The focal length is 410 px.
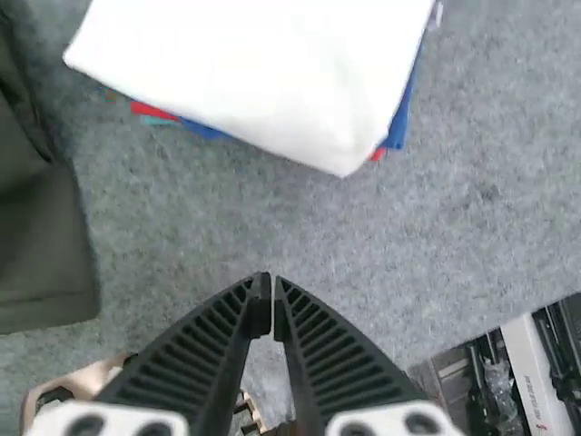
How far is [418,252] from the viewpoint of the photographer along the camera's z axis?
0.947 ft

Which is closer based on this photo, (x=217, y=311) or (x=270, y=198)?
(x=217, y=311)

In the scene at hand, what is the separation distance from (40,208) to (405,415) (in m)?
0.24

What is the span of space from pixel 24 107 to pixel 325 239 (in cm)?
19.2

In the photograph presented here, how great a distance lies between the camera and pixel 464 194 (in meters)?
0.29

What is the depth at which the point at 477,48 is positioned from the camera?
0.27 meters

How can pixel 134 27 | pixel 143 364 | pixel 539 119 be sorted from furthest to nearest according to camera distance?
pixel 539 119
pixel 134 27
pixel 143 364

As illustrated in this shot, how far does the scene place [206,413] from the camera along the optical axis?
0.262 ft

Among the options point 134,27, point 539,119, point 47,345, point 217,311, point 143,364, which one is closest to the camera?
point 143,364

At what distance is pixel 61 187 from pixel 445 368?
1173mm

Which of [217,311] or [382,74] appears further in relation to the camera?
[382,74]

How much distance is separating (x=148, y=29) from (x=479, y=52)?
8.34 inches

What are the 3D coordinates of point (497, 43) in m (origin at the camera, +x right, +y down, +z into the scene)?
(0.133, -0.118, 0.276)

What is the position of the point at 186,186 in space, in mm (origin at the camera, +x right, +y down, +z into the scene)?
(-70, -20, 252)

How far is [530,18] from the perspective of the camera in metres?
0.28

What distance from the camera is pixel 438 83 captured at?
0.27m

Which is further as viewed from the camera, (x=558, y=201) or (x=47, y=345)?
(x=558, y=201)

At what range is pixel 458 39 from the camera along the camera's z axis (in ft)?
0.89

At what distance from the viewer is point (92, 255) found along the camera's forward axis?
248 mm

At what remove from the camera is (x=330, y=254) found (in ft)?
0.91

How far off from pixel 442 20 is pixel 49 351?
324mm

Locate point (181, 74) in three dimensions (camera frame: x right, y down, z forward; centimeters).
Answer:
(-5.2, -6.3, 18.0)

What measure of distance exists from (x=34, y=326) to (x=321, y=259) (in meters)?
0.18
